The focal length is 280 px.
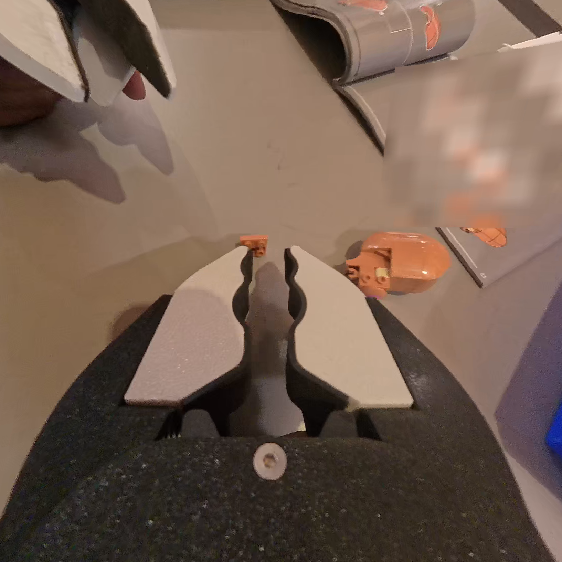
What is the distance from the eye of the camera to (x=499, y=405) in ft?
0.573

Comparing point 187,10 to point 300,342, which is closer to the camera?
point 300,342

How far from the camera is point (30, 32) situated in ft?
0.252

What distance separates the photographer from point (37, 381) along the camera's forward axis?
0.135m

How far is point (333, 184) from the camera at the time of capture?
20.0 centimetres

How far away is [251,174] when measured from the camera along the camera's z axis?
0.191 metres

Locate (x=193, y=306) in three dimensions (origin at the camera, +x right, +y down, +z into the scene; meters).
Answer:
(-0.029, 0.008, 0.089)

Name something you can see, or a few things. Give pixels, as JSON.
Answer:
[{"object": "small orange plate", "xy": [254, 243]}]

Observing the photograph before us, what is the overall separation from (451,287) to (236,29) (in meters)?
0.271

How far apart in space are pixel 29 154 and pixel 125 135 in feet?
0.193

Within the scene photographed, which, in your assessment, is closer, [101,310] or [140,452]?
[140,452]

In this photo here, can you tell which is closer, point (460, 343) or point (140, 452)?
point (140, 452)

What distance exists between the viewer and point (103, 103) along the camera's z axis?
145 mm

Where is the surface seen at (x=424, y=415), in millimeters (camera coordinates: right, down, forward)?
(31, 29, 64)

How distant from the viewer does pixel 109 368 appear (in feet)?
0.225

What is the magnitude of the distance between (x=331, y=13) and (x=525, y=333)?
0.861ft

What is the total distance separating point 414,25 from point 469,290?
0.205 m

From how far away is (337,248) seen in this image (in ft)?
0.609
